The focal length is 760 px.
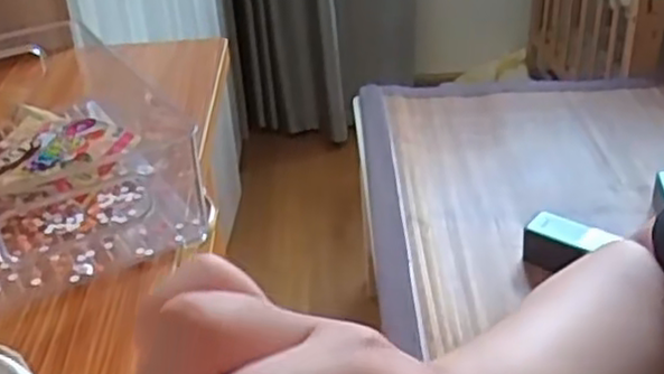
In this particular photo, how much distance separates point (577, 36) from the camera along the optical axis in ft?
6.438

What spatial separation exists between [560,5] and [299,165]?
80.2 cm

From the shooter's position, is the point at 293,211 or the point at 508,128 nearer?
the point at 508,128

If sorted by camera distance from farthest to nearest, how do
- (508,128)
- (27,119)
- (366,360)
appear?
1. (508,128)
2. (27,119)
3. (366,360)

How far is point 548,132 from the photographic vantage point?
129.2 cm

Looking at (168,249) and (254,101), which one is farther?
(254,101)

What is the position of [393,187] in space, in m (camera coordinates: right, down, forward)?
(0.094, 0.000, 1.159)

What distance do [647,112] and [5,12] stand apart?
1079 mm

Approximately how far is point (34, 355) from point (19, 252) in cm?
8.5

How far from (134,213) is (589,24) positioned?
163.5 centimetres

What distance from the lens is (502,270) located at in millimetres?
988

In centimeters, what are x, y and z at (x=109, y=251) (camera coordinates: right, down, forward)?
(-13.1, 3.7, 46.3)

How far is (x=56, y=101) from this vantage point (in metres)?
0.656

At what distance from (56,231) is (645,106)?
1.169 meters

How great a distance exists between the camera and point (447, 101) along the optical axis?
135.9cm

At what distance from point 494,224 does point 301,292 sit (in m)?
0.585

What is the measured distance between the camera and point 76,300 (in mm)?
435

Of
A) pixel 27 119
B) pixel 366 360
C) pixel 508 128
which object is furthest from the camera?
pixel 508 128

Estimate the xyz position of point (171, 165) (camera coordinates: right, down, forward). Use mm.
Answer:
(-113, -16, 544)

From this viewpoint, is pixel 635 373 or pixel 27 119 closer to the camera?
pixel 635 373

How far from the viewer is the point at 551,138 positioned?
4.202ft

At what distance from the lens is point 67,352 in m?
0.407

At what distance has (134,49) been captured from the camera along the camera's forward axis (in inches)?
30.23
